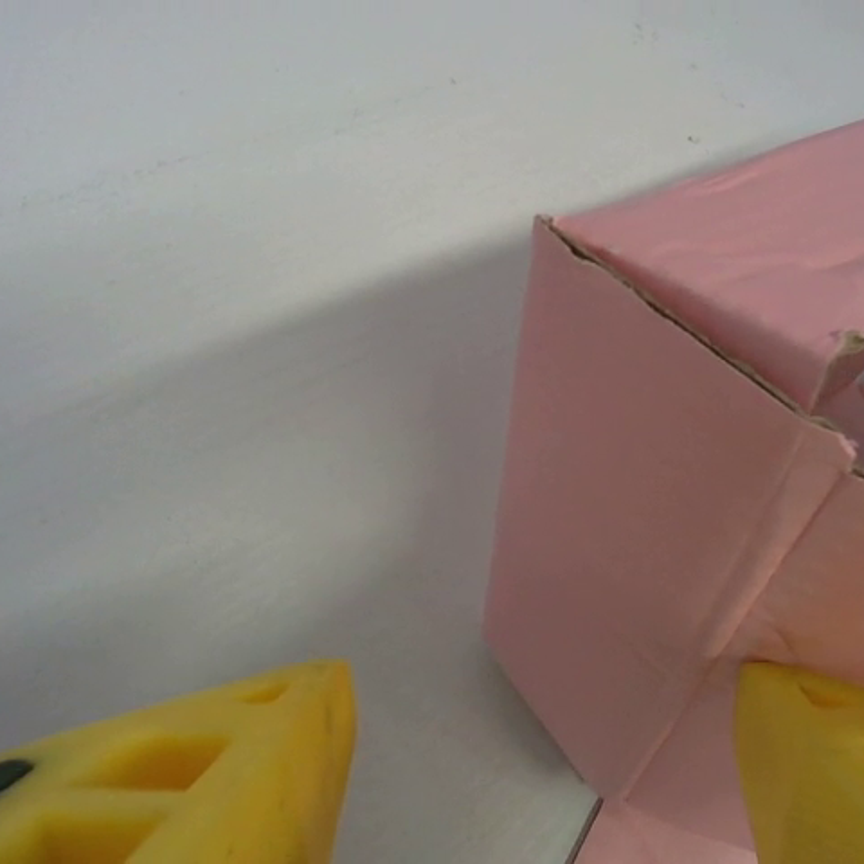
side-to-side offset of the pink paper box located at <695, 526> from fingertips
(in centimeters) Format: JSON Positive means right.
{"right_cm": 1.7}
